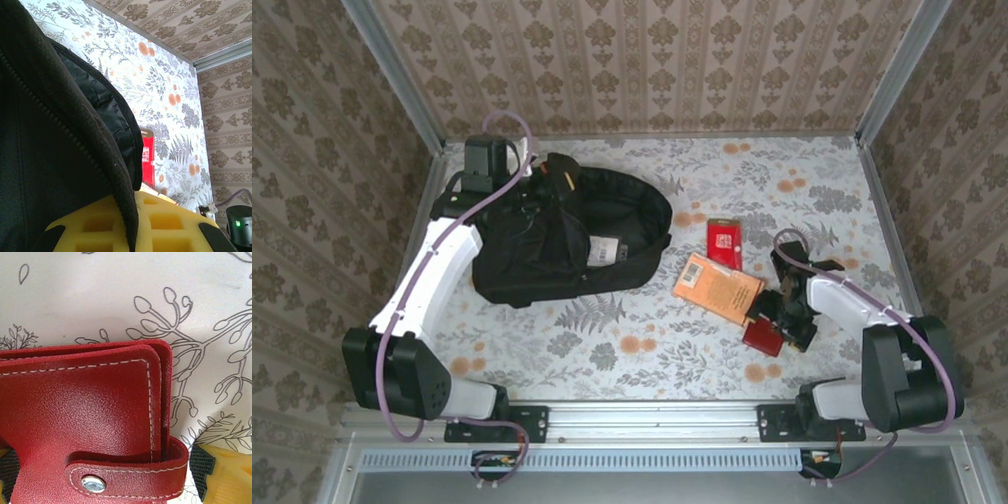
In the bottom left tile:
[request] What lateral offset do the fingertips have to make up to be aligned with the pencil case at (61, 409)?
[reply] Looks like 1.4 centimeters left.
